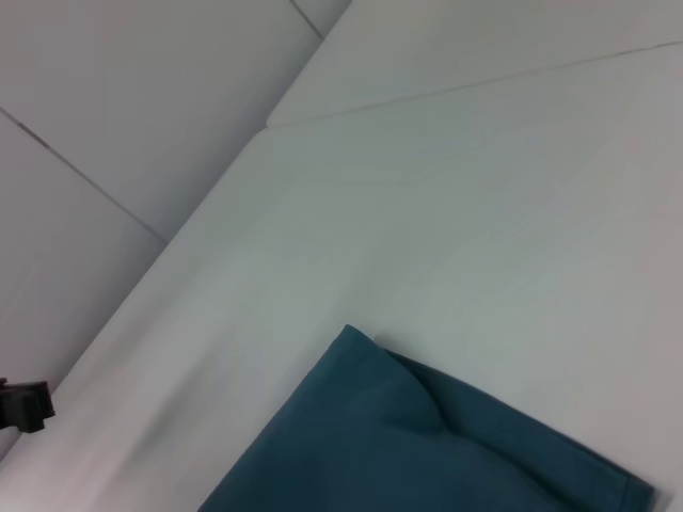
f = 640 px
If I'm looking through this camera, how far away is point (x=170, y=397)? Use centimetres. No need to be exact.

Depth: 61 cm.

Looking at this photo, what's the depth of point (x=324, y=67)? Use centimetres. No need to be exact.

Its depth is about 92 cm.

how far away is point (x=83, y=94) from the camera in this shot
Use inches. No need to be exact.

Close to 33 in.

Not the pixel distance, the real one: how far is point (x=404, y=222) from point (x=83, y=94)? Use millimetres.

roughly 542 mm

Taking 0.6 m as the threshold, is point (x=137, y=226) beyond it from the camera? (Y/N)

Y

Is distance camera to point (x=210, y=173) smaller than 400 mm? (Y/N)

N

